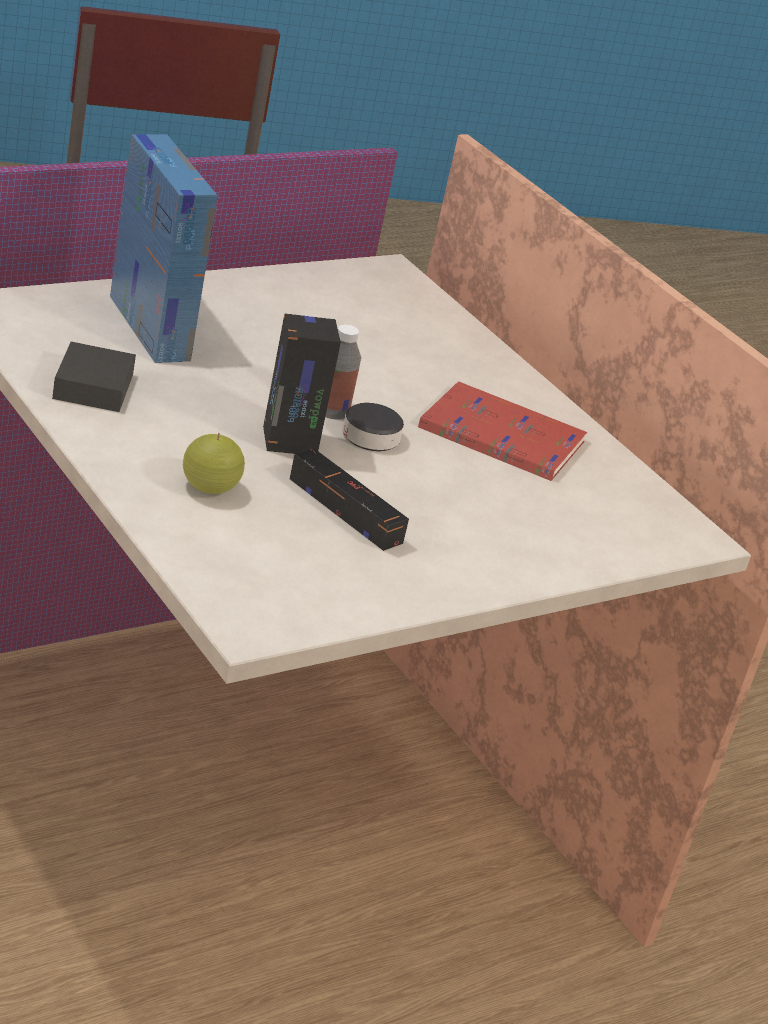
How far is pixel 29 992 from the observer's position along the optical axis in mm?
2795

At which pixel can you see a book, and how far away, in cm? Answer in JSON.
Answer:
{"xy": [503, 430], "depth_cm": 280.5}

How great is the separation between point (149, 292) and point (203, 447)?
0.401m

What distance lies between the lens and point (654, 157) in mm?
5676

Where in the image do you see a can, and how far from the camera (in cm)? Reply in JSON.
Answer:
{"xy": [373, 426], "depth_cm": 270.2}

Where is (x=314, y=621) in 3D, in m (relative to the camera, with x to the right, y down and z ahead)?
(-0.086, 0.135, 2.338)

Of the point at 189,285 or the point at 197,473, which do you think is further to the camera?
the point at 189,285

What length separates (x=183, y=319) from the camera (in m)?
2.782

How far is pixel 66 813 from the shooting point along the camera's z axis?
123.15 inches

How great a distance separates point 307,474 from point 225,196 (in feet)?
2.487

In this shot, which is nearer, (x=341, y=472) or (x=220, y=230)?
(x=341, y=472)

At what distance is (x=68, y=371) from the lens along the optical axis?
8.736 ft

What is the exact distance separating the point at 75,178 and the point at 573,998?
1.511 m

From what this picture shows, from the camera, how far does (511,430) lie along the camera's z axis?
2810 millimetres

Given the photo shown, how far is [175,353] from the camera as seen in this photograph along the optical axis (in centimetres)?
281.0

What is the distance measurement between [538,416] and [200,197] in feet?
1.985

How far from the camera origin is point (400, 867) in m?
3.176

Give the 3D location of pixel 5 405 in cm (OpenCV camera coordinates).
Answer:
(-62.7, -17.6, 314.3)
